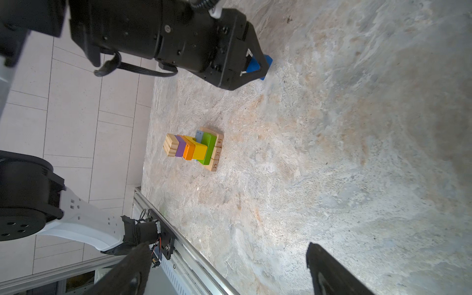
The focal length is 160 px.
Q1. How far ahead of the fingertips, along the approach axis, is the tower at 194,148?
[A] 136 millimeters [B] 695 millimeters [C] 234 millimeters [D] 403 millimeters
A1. [C] 234 millimeters

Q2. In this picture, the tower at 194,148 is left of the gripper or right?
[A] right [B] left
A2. [B] left

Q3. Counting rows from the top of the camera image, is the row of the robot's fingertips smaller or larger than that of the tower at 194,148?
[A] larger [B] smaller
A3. [A] larger

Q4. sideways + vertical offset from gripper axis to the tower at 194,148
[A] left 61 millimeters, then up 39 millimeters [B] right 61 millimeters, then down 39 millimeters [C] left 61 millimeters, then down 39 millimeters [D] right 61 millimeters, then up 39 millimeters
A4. [C] left 61 millimeters, then down 39 millimeters

